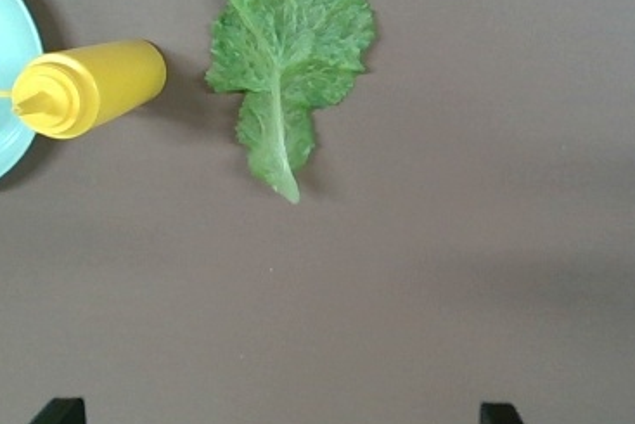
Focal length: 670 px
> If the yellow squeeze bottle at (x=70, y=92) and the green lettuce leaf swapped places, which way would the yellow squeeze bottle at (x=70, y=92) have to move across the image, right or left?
Right
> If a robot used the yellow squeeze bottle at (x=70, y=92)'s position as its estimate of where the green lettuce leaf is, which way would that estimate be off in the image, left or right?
Left
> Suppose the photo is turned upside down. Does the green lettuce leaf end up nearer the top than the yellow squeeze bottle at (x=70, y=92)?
No
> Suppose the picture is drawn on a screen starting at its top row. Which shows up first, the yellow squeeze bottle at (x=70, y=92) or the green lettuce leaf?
The green lettuce leaf
